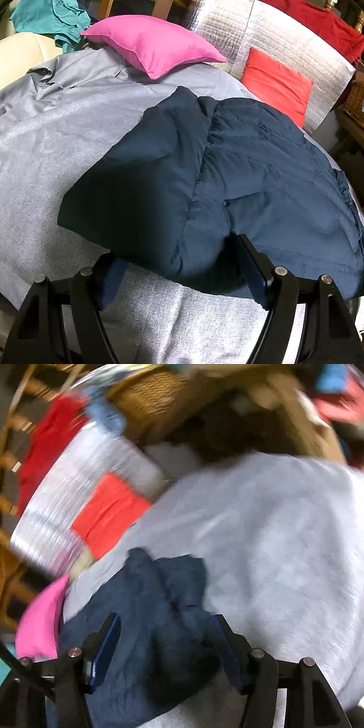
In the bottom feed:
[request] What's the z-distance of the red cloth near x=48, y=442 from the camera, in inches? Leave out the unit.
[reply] 28.1
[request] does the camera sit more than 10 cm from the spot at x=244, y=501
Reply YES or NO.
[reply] YES.
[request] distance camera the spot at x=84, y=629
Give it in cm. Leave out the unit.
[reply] 29.4
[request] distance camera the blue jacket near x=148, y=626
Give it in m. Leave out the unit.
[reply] 0.193
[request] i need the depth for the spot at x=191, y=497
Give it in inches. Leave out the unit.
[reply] 19.7
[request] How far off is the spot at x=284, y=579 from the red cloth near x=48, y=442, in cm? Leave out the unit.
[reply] 117.5
